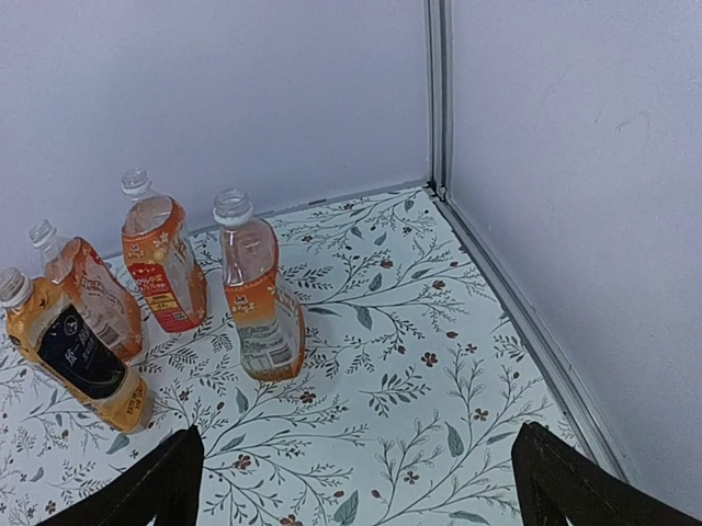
From the viewpoint of this photo, the point at (282, 505) is 27 cm away.
Between the point at (182, 328) and the point at (291, 401), the more distant from the lens is the point at (182, 328).
The depth at the point at (509, 422) is 30 cm.
Looking through the camera, the point at (102, 136) is about 46 cm away.
The real-world distance between the point at (387, 223) and the point at (102, 136) is approximately 46 cm.
In camera coordinates, the point at (607, 453) has a depth of 26 cm.
